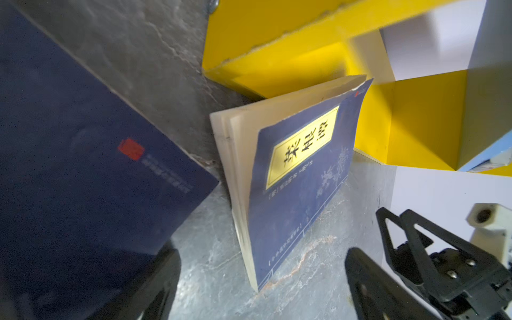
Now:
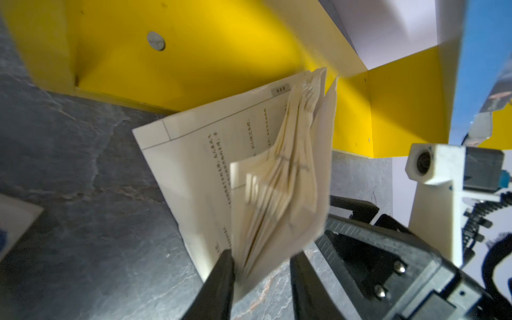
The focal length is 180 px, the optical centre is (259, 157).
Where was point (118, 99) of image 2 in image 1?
[247, 92]
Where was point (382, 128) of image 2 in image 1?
[399, 138]
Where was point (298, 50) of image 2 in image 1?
[353, 58]
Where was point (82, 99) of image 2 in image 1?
[221, 88]
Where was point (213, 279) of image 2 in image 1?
on the gripper
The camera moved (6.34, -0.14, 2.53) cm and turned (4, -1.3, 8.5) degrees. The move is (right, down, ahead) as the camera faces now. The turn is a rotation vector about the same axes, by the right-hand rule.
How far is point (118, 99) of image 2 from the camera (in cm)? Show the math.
Same point in image 1: (247, 92)
Lens distortion: small
Corrected for the turn = (247, 92) rotated by (-4, 1.3, -8.5) degrees = (243, 108)
Parallax in x = 243 - 118 = 125 px
Pixels from centre = 243 - 259 = -16 px
Depth = (focal length × move right - pixels from centre × move ahead) / parallax = (180 × 6.34 - (-16) × 2.53) / 125 = (1141.2 - (-40.48)) / 125 = 1181.68 / 125 = 9.5 cm
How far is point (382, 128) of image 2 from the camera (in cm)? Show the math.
Same point in image 1: (399, 138)
Lens distortion: small
Corrected for the turn = (399, 138) rotated by (-4, 1.3, -8.5) degrees = (401, 129)
Parallax in x = 401 - 382 = 19 px
Pixels from centre = 401 - 259 = 142 px
Depth = (focal length × move right - pixels from centre × move ahead) / parallax = (180 × 6.34 - 142 × 2.53) / 19 = (1141.2 - 359.26) / 19 = 781.94 / 19 = 41.2 cm
